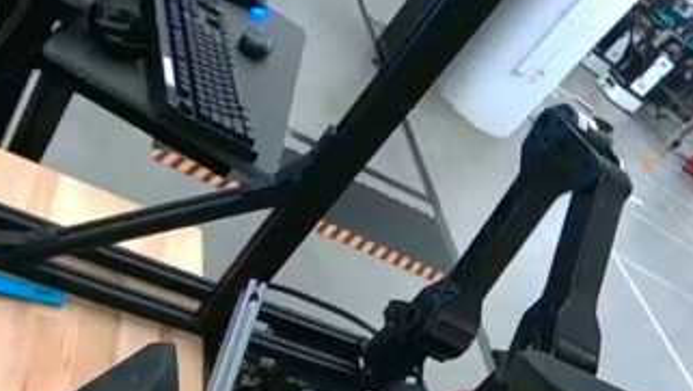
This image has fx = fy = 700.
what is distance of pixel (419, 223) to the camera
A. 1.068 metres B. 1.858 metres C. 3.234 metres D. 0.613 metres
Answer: C
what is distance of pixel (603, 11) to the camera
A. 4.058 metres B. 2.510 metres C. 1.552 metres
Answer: A
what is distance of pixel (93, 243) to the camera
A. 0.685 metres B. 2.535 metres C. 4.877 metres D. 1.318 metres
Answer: A
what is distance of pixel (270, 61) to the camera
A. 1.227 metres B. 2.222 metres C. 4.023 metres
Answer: A
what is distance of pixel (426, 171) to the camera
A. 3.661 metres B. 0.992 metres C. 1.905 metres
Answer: A
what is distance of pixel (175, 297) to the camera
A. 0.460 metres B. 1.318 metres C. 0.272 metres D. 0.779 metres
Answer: D
